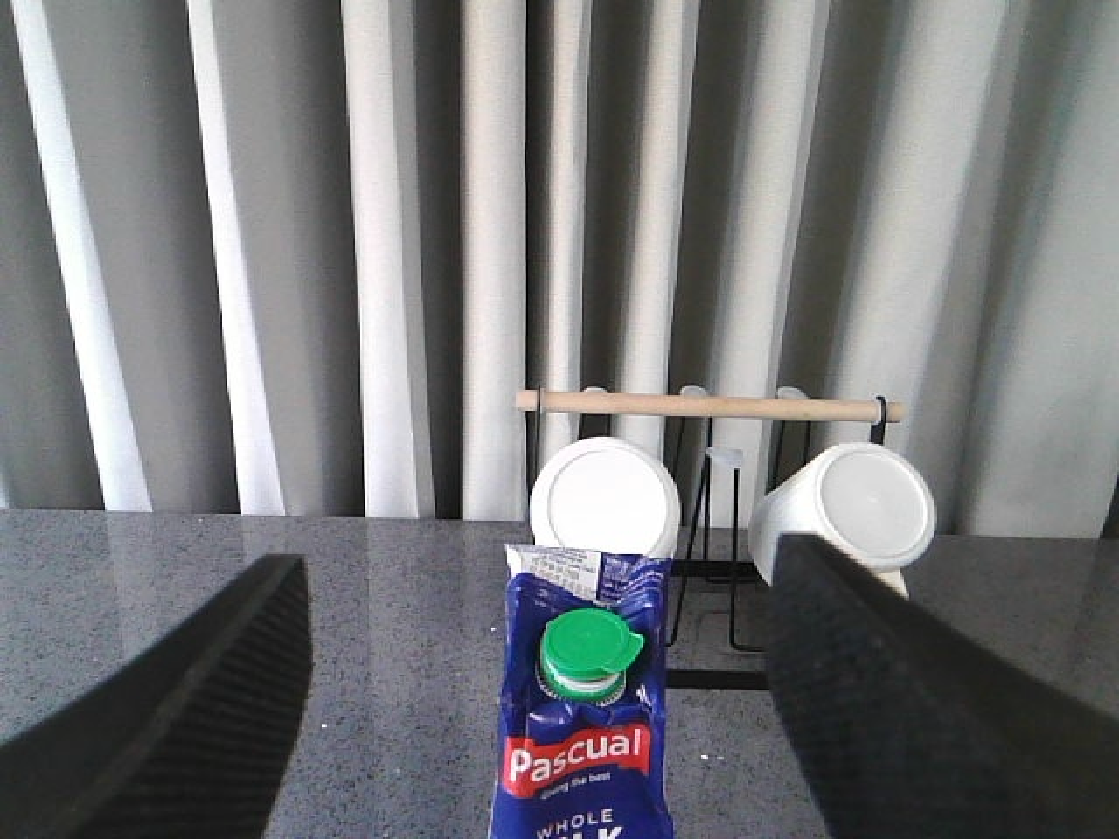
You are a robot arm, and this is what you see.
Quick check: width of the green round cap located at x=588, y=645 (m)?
0.030
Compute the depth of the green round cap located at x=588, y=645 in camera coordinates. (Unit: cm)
28.7
